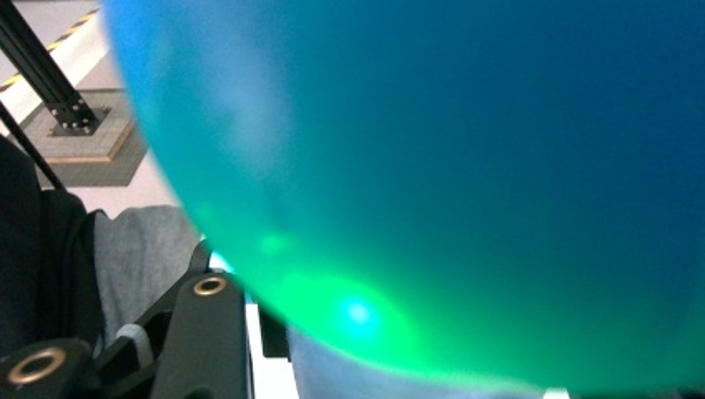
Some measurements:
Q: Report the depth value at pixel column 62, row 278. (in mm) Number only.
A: 294
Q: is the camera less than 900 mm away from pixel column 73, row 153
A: No.
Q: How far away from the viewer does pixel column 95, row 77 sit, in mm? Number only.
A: 1661
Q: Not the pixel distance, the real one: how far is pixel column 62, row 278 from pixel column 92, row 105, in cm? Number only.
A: 150.1
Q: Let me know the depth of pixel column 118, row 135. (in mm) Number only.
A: 1332
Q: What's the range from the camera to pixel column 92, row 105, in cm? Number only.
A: 146.6
